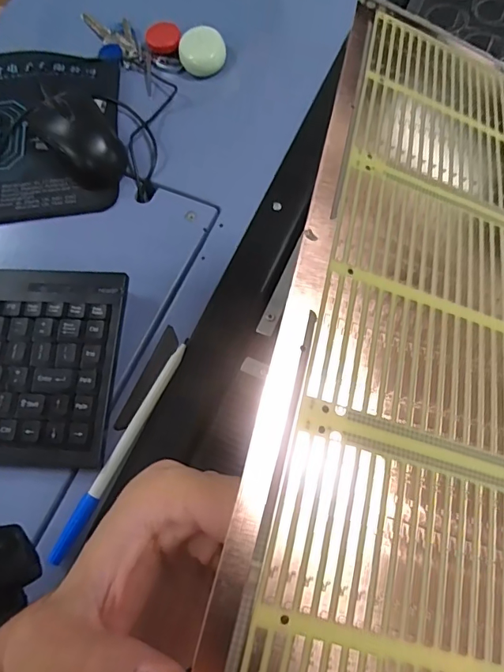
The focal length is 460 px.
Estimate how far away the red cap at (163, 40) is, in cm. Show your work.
Endpoints: (144, 37), (180, 37)
Physical size ~ 4.0 cm
Size in the image = 180 - 144 = 36 px
Distance = focal length * physical size / size in the image = 460 * 4.0 / 36 = 51.1 cm
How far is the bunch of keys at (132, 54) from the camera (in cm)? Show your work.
Endpoints: (85, 13), (163, 72)
Physical size ~ 10.9 cm
Size in the image = sqrt((163 - 85)**2 + (72 - 13)**2) = 98 px
Distance = focal length * physical size / size in the image = 460 * 10.9 / 98 = 51.2 cm
